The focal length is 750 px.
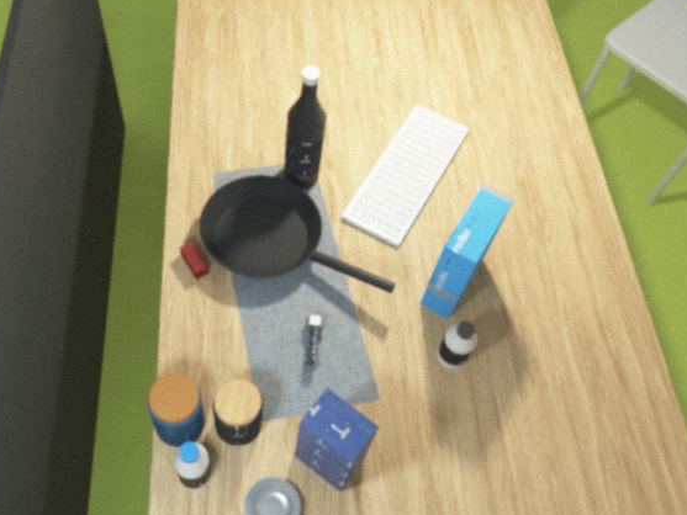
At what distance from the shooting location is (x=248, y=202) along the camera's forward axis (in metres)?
1.52

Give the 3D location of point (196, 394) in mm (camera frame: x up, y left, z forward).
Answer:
(-216, 230, 1166)

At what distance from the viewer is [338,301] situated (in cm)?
142.6

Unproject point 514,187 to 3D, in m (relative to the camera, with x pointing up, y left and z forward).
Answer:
(0.149, -0.365, 1.613)

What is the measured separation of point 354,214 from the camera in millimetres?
1512

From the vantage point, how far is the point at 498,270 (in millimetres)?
1501

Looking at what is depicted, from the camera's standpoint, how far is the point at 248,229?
4.863 ft

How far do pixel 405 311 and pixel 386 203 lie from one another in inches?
9.43

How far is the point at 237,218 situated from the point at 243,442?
462mm

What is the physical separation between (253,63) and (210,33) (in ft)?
0.46

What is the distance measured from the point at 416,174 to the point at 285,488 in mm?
707

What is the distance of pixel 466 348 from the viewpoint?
131.2 centimetres

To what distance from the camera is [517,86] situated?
69.66 inches

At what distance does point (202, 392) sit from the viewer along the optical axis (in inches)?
51.37
